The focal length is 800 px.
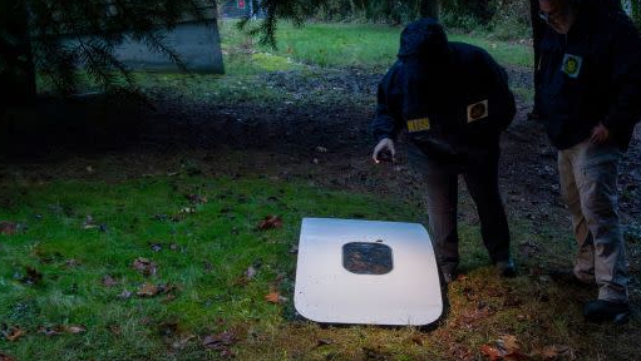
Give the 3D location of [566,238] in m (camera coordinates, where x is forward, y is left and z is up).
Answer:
(6.37, -2.02, -0.48)

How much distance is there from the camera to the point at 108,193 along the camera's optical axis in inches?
274

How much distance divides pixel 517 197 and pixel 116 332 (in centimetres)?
434

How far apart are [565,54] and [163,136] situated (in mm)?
5631

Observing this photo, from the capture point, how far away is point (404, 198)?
733 centimetres

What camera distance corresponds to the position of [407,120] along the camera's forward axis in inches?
193

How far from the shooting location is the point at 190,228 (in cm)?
618

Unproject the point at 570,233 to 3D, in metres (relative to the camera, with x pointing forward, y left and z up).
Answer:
(6.52, -2.10, -0.45)

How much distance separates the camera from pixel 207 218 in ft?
21.1

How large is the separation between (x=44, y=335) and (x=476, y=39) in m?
17.2

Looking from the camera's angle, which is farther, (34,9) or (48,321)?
(48,321)

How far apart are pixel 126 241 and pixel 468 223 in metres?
2.75

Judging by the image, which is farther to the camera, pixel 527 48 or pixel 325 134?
pixel 527 48

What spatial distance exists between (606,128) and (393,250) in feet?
5.04

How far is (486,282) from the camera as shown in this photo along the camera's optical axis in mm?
5231

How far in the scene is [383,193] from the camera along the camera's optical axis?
7465 mm

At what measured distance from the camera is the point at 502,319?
469cm

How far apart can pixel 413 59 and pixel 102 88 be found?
7.26 feet

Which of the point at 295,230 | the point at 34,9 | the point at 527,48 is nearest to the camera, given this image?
the point at 34,9

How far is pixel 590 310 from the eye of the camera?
4563 millimetres

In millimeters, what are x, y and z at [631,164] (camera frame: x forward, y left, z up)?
(8870, -3583, 186)

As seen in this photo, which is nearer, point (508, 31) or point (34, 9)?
point (34, 9)

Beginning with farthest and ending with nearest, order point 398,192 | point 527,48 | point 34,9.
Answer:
point 527,48, point 398,192, point 34,9
